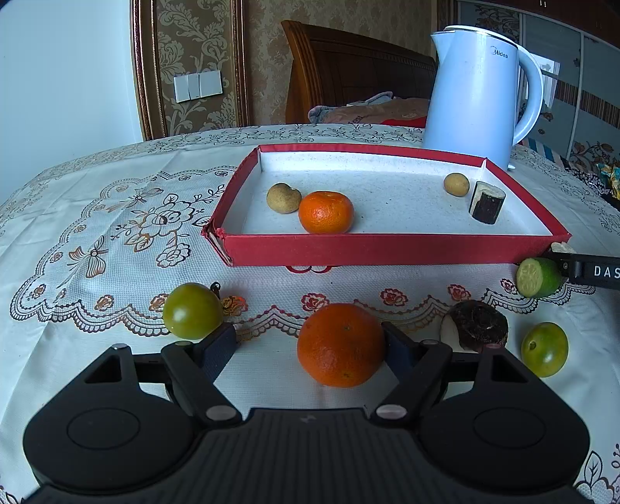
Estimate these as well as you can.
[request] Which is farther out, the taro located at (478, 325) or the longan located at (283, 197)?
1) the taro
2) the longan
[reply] 2) the longan
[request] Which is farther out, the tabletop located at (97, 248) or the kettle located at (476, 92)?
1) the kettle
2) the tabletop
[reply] 1) the kettle
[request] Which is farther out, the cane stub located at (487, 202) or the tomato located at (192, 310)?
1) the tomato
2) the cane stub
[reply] 2) the cane stub
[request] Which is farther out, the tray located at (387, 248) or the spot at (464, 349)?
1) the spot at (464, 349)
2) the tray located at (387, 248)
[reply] 2) the tray located at (387, 248)
